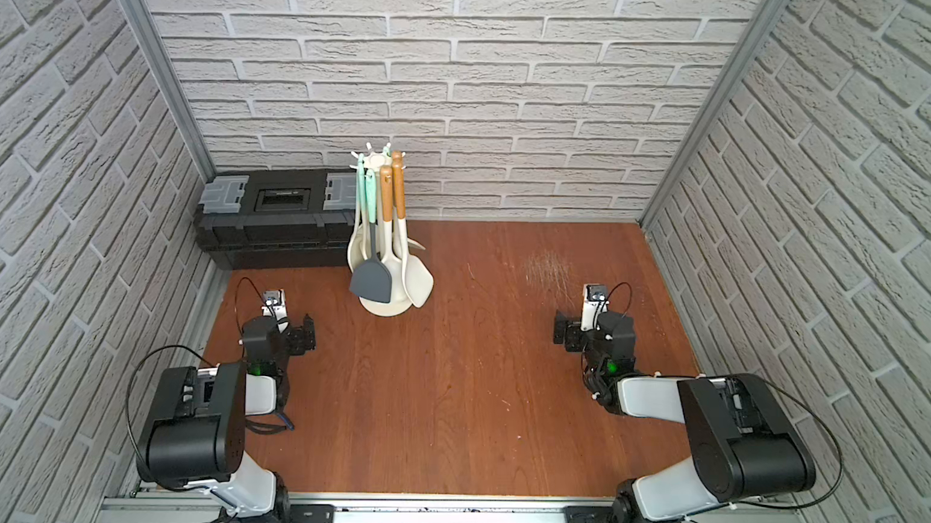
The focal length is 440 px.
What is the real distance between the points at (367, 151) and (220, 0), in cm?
41.9
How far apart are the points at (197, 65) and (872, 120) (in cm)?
119.4
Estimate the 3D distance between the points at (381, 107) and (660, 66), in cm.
60.8
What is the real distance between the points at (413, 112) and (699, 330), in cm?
85.7
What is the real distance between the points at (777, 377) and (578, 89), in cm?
69.6
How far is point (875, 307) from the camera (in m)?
0.636
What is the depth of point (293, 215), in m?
0.997
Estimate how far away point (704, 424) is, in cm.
48.0
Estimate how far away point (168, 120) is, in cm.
96.7
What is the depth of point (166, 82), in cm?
92.4
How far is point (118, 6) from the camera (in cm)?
80.0
